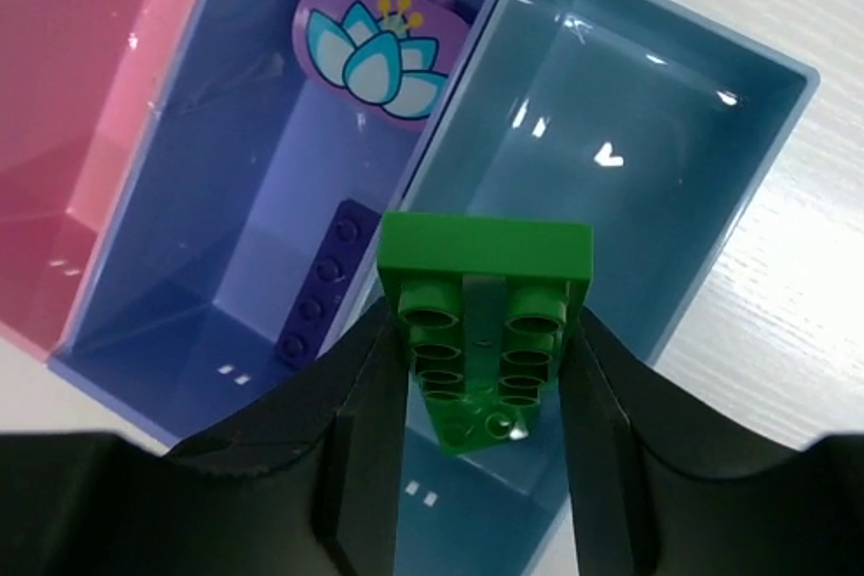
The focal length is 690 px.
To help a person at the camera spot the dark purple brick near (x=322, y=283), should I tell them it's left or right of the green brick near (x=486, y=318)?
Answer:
Left.
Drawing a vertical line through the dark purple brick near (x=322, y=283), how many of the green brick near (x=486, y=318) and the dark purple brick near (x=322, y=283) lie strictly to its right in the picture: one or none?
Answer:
One.
